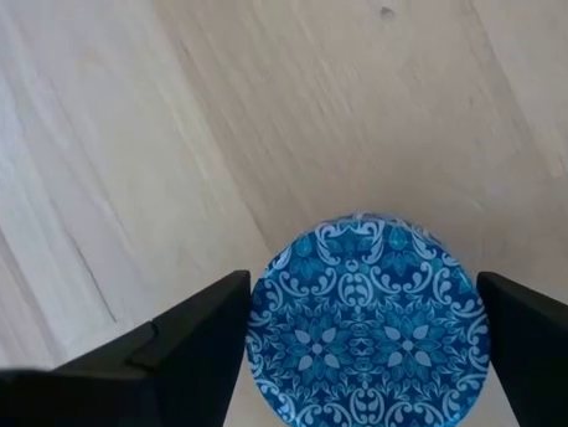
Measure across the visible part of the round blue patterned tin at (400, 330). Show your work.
Real size ~ 5.7 cm
Endpoints: (247, 330), (488, 330)
Apparent size = 488 - 247 = 241 px
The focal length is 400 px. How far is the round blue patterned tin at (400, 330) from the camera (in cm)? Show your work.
Depth = focal length * real size / apparent size = 400 * 5.7 / 241 = 9.5 cm
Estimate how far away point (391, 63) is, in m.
0.12
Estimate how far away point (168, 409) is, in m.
0.06
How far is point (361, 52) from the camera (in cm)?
12.4
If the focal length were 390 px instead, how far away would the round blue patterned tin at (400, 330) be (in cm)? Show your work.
Depth = focal length * real size / apparent size = 390 * 5.7 / 241 = 9.2 cm
